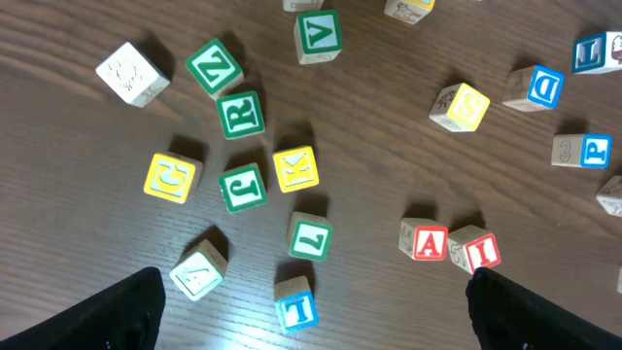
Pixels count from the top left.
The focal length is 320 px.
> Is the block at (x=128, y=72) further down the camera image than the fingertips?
Nope
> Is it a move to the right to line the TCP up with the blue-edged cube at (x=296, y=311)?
Nope
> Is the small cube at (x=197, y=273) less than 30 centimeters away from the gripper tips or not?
Yep
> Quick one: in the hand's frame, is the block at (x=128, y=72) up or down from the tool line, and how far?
41 millimeters up
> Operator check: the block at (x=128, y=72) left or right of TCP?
Left
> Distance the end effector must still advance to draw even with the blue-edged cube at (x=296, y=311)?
105 millimeters
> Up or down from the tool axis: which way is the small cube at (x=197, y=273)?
Down
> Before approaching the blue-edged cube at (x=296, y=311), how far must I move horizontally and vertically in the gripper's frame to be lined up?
13 millimeters to the left and 134 millimeters down
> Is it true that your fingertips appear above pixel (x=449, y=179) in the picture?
Nope
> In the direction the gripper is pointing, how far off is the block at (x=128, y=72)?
152 millimeters
